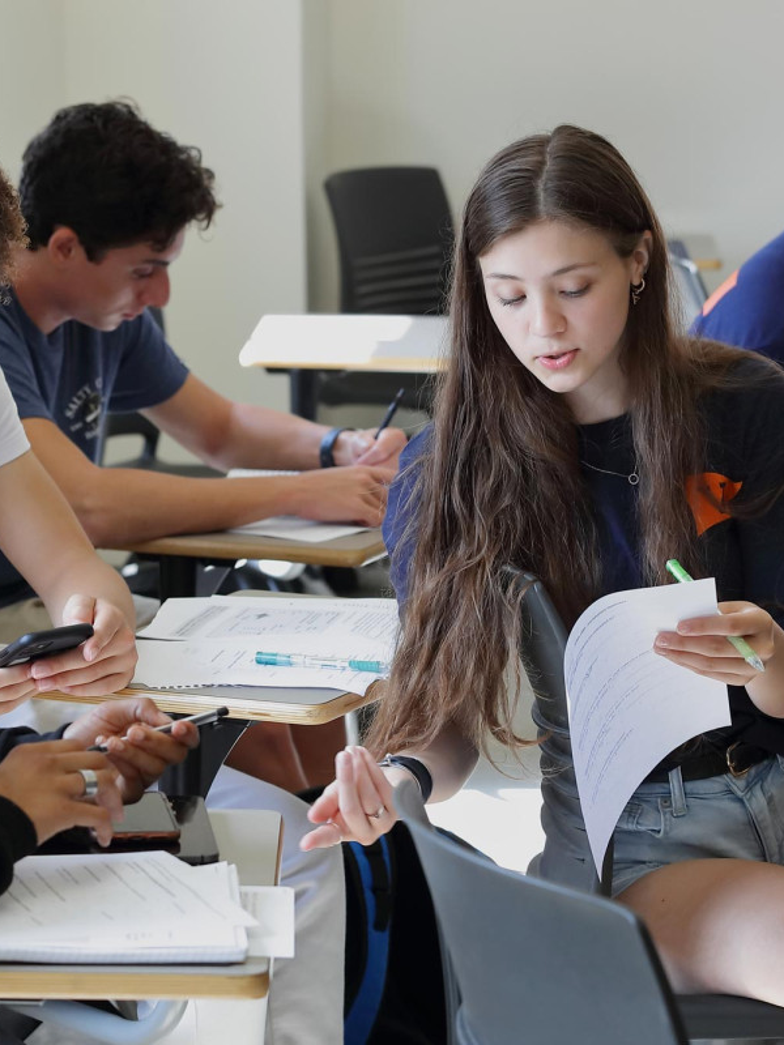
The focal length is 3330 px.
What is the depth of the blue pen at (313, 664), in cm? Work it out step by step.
Opposite edges: (254, 657), (388, 668)
Actual size across the line of sight: about 13.0 cm
Size in the image = sqrt((388 - 254)^2 + (668 - 657)^2) = 134 px
Distance = focal length * actual size / size in the image = 3330 * 13.0 / 134 = 323.1 cm
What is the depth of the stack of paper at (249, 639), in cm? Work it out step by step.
Opposite edges: (136, 641), (394, 646)
Actual size across the line of sight: about 25.7 cm
Size in the image = sqrt((394 - 136)^2 + (646 - 641)^2) = 258 px
Distance = focal length * actual size / size in the image = 3330 * 25.7 / 258 = 331.7 cm
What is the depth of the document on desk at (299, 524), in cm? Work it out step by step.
Opposite edges: (228, 474), (362, 528)
Actual size across the line of sight: about 16.8 cm
Size in the image = sqrt((362 - 228)^2 + (528 - 474)^2) = 144 px
Distance = focal length * actual size / size in the image = 3330 * 16.8 / 144 = 388.5 cm
